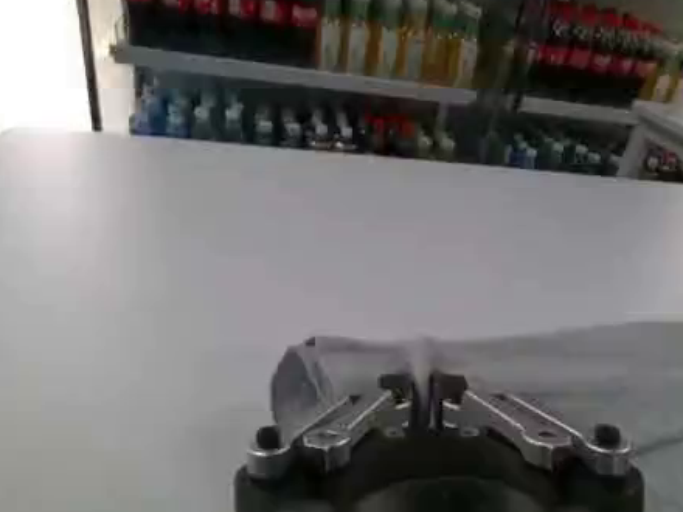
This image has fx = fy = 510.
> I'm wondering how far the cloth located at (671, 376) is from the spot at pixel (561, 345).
~7.3 centimeters
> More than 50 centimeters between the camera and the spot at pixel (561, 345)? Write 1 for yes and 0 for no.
0
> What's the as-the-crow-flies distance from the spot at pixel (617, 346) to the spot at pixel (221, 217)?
~32.9 centimeters
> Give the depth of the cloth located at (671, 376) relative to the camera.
~31.8 centimeters
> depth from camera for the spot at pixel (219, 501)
~23.0 centimeters
